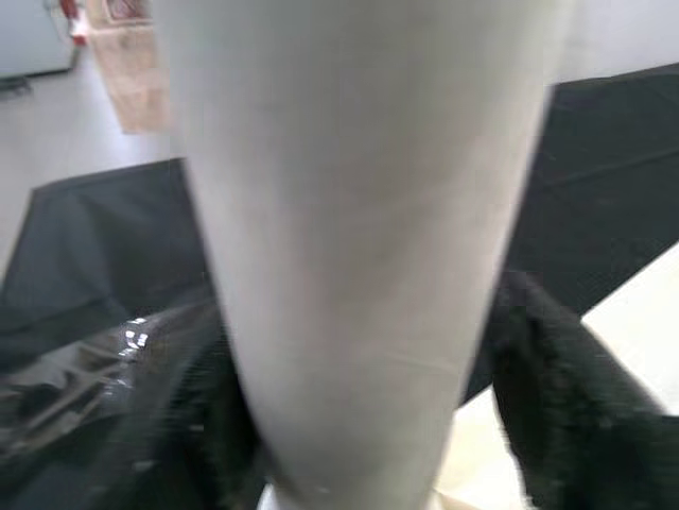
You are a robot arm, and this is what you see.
[request] The surface at (292, 372) is how far from the camera? Tell me briefly.
[reply] The surface at (292, 372) sits about 2.2 in away.
[request] The surface at (388, 481) is how far from the camera? Tell me briefly.
[reply] The surface at (388, 481) sits about 2.7 in away.
[request] The surface at (329, 177) is how far from the camera? Tell me briefly.
[reply] The surface at (329, 177) sits about 1.9 in away.
[request] The surface at (493, 383) is how far from the camera? Tell me briefly.
[reply] The surface at (493, 383) sits about 3.1 in away.
[request] The surface at (54, 442) is how far from the camera? Tell me briefly.
[reply] The surface at (54, 442) sits about 8.0 in away.
[request] The surface at (592, 261) is how far from the camera? Tell me briefly.
[reply] The surface at (592, 261) sits about 11.8 in away.
